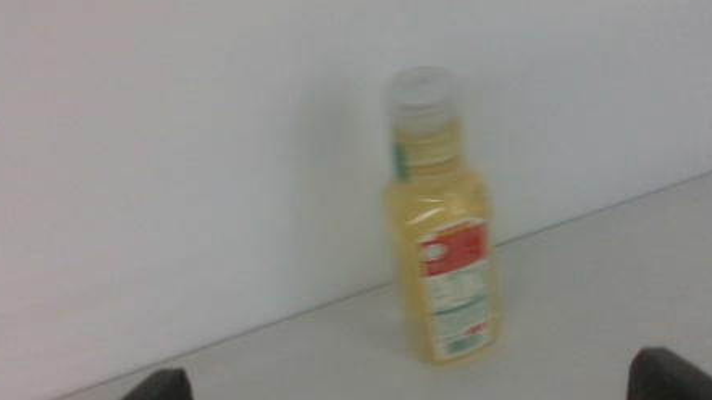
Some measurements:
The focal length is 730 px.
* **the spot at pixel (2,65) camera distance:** 0.414 m
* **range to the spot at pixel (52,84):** 0.426 m
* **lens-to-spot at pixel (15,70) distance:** 0.417 m
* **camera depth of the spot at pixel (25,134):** 0.438 m
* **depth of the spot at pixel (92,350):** 0.538 m
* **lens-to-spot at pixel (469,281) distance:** 0.442 m
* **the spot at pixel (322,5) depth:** 0.439 m
